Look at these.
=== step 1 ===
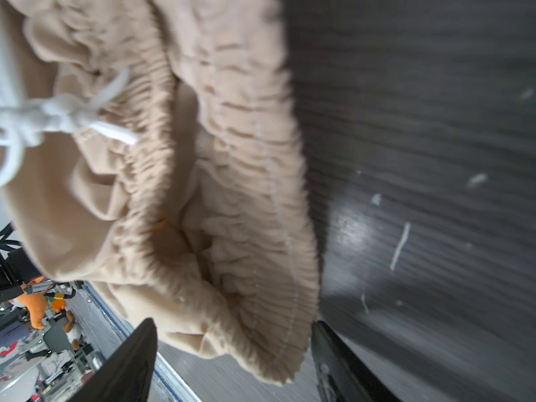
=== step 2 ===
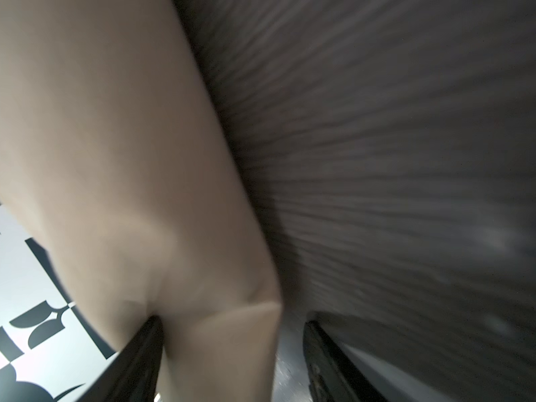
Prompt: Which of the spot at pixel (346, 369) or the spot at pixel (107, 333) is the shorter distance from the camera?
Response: The spot at pixel (346, 369)

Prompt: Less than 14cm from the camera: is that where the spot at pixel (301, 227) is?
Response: Yes

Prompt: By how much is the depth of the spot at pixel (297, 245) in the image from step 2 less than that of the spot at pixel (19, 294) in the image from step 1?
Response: 25.4cm

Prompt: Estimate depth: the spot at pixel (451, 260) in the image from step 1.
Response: 6.9cm

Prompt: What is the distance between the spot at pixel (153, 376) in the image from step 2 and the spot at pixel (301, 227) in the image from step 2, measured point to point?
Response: 7.5cm

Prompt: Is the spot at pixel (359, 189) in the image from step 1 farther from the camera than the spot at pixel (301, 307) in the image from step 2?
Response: No

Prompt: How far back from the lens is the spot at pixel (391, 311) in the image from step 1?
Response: 8.4cm

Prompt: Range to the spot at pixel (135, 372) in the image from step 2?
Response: 6.4cm

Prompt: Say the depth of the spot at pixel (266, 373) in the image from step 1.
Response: 9.6cm

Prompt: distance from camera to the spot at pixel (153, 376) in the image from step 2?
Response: 7.8cm

